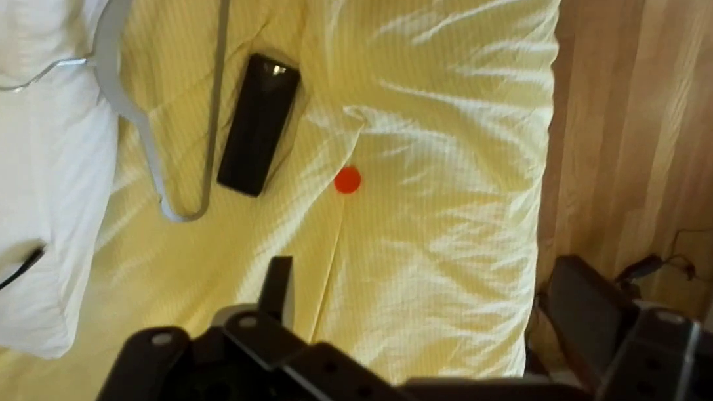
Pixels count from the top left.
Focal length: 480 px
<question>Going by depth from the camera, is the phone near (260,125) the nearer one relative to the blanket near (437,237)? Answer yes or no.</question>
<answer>yes</answer>
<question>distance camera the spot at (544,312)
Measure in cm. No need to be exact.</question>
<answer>Estimated at 185 centimetres.</answer>
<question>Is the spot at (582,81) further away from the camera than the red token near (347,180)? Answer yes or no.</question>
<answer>yes</answer>
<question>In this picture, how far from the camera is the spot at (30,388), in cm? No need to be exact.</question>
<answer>The camera is 75 centimetres from the spot at (30,388).</answer>
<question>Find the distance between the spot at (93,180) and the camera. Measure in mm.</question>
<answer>The camera is 472 millimetres from the spot at (93,180).</answer>
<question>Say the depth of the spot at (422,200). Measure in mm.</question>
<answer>Depth: 588 millimetres.</answer>
